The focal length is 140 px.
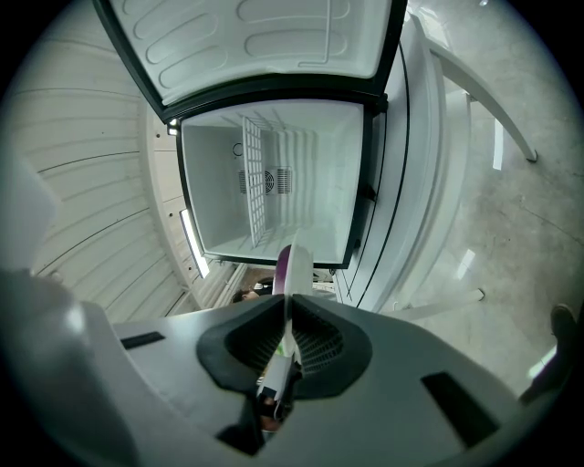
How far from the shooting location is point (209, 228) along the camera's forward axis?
0.398m

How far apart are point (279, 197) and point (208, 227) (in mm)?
272

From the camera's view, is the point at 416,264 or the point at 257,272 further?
the point at 257,272

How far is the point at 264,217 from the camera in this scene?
0.495 m

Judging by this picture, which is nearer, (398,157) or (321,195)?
(398,157)

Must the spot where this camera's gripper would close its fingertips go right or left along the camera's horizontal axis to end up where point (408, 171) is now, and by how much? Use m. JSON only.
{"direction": "right", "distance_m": 0.196}

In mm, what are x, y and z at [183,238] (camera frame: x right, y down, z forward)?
(-1833, 130, 2002)

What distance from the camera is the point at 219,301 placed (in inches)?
105.43

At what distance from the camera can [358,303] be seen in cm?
33.8

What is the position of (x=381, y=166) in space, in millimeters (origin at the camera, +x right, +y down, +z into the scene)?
(192, -137, 247)

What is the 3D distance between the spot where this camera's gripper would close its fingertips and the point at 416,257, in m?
0.263

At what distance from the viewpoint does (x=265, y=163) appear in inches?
18.01

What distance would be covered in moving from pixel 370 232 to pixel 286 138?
1.306ft

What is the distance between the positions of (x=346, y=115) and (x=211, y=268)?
11.049 feet

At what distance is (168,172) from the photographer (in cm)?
155.2

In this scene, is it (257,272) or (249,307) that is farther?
(257,272)

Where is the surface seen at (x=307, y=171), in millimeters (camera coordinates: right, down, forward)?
(58, -212, 463)

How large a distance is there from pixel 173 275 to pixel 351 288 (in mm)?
2598

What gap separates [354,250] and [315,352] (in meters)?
0.367

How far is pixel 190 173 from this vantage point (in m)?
0.302

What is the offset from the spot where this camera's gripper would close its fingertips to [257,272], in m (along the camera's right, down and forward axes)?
(-0.971, 1.149, 3.742)

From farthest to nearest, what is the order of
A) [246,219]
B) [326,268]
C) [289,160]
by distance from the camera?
[246,219] > [289,160] > [326,268]

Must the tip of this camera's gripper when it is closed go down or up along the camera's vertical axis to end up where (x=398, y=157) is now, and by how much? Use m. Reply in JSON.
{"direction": "up", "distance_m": 0.184}

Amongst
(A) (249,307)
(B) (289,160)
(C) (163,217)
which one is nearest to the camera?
(A) (249,307)

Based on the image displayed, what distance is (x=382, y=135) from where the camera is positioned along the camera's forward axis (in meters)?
0.225

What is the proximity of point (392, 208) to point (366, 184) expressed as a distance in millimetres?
81

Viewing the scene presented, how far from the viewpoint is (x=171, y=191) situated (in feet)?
5.456
